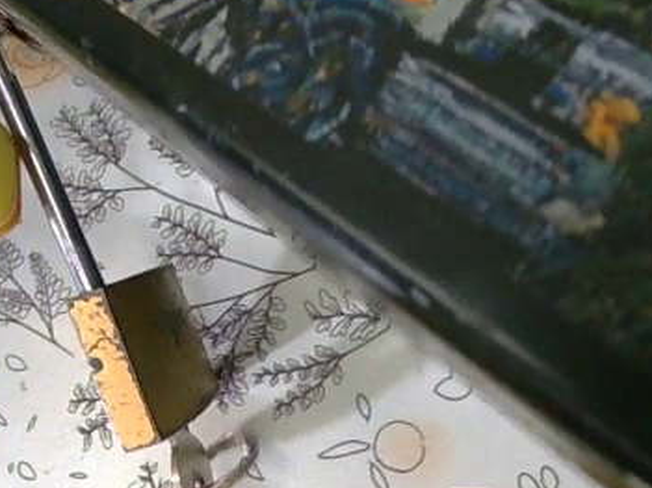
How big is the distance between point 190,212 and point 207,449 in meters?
0.05

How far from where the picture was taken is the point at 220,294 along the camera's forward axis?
14.7 centimetres

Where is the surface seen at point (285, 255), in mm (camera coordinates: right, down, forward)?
(-8, 2, 146)

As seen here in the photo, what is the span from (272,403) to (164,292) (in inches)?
1.19

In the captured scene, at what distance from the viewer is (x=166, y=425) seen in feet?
0.36

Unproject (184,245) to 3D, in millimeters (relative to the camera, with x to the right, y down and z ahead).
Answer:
(-30, 0, 154)

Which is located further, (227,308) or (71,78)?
(71,78)

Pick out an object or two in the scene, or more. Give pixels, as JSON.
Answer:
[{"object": "painted starry-night box", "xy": [547, 88]}]

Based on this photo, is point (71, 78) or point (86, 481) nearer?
point (86, 481)

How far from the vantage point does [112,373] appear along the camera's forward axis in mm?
107

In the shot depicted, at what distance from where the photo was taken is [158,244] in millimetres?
156

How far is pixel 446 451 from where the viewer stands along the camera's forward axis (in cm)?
12.3

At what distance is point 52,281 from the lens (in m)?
0.16

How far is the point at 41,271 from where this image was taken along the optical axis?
0.535ft

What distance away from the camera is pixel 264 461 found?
133 millimetres

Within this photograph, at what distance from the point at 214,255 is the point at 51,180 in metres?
0.05

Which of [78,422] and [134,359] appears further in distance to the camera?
[78,422]
